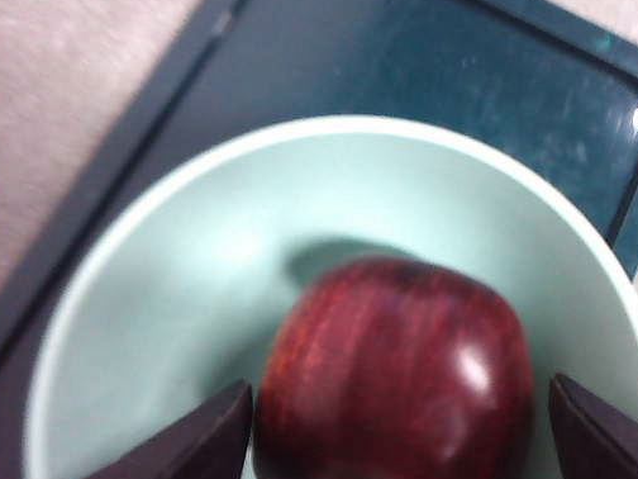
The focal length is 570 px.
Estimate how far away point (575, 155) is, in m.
0.194
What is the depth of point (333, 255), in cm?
17.1
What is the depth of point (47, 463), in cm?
10.6
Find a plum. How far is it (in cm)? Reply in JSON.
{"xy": [396, 401], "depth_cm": 10.4}
